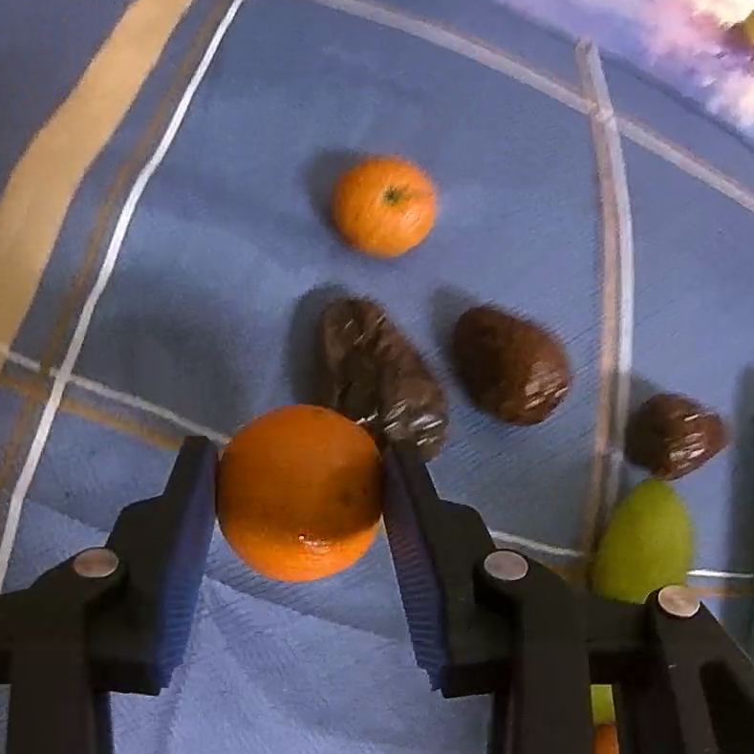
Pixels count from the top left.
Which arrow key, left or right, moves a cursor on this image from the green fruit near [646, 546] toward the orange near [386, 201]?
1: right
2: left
2: left
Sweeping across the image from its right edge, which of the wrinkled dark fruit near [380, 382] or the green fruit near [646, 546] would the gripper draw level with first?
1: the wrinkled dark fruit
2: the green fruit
2: the green fruit
